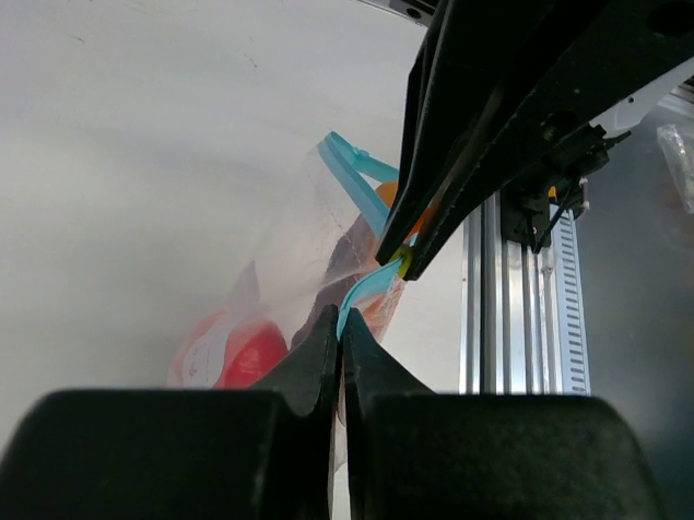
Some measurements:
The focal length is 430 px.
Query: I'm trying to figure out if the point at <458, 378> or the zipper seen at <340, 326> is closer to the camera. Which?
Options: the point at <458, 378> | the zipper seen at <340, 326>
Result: the zipper seen at <340, 326>
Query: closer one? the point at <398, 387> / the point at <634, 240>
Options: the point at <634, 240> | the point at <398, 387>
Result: the point at <398, 387>
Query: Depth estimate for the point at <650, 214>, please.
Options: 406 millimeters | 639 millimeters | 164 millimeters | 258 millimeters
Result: 639 millimeters
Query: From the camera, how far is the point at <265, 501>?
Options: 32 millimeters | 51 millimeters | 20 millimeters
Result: 32 millimeters
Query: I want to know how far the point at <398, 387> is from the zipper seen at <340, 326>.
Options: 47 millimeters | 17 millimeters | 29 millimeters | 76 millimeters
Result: 47 millimeters
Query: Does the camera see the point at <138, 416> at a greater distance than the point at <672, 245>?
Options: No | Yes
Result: No
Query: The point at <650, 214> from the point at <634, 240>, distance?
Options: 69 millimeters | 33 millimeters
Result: 69 millimeters
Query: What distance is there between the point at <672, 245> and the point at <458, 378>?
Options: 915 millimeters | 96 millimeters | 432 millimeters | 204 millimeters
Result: 432 millimeters
